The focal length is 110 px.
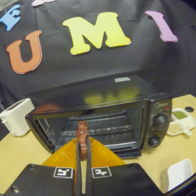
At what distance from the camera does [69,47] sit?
0.530 m

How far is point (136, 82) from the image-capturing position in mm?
302

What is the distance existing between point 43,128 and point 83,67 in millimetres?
434

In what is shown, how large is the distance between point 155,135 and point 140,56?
492 millimetres

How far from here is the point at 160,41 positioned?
0.475 m

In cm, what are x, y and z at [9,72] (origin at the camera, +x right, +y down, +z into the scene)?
(-64.5, -22.9, 56.7)

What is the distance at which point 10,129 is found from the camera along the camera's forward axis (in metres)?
0.396

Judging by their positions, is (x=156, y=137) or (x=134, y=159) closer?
(x=156, y=137)

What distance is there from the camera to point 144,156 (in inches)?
9.74

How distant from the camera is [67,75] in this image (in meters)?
0.578

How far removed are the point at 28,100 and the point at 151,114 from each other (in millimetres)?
603

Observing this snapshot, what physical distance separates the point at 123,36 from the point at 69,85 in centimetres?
45.7

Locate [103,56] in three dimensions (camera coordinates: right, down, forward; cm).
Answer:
(3.4, -25.7, 54.0)

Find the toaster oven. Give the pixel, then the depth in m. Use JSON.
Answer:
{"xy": [100, 93], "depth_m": 0.269}

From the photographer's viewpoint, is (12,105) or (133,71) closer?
(133,71)

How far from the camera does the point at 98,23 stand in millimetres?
479

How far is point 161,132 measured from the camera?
208 mm
